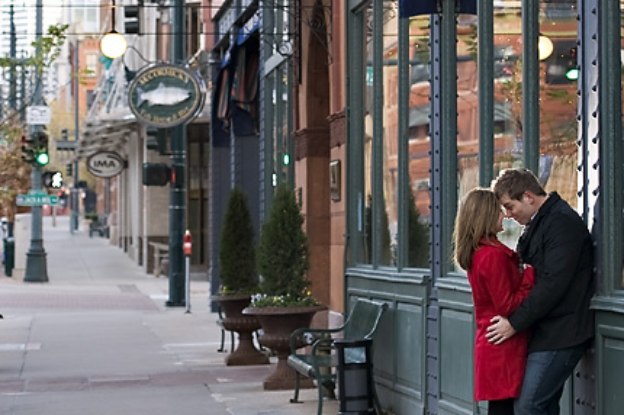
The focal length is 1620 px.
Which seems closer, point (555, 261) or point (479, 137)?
point (555, 261)

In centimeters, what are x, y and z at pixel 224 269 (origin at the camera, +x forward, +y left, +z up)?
(2052, 111, -78)

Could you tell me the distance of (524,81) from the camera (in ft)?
34.8

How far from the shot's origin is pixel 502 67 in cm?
1142

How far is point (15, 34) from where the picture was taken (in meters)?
46.0

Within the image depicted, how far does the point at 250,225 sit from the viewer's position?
21020 mm

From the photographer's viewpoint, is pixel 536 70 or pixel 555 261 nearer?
pixel 555 261

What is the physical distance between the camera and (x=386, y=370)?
46.6 feet

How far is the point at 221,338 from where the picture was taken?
23.0 m

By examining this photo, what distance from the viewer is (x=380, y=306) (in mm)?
14363

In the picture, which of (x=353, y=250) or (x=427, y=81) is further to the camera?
(x=353, y=250)

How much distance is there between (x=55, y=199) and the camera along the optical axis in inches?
1840

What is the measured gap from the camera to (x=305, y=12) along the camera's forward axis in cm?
1829

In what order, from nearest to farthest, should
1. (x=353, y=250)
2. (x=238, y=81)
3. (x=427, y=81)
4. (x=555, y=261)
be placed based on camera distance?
(x=555, y=261)
(x=427, y=81)
(x=353, y=250)
(x=238, y=81)

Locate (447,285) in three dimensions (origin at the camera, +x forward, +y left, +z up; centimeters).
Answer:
(1222, -101, -58)

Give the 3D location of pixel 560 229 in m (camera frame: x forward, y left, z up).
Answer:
(8.60, -1.31, -0.12)

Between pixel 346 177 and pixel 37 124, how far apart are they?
107 feet

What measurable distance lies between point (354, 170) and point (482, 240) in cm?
728

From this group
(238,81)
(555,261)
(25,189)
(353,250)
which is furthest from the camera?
(25,189)

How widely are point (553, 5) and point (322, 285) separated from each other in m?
8.65

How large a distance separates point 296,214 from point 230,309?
371cm

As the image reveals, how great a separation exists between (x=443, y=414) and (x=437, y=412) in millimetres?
198

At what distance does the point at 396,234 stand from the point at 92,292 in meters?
25.1
